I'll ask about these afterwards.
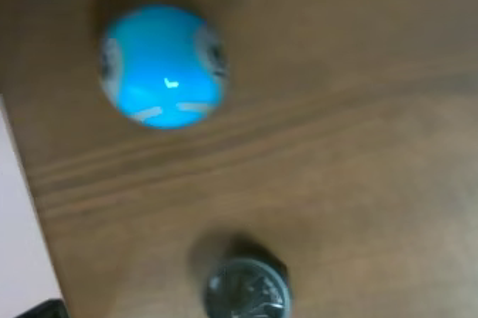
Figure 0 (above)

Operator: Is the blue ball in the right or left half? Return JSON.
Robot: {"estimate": "left"}
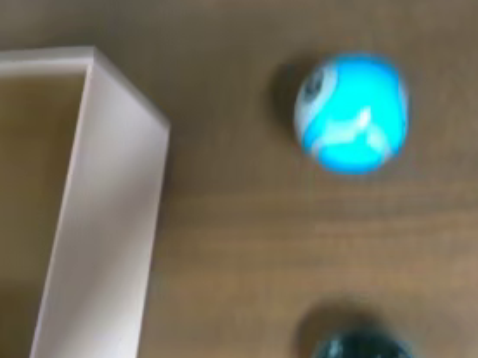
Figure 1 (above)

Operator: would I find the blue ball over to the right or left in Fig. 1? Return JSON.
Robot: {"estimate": "right"}
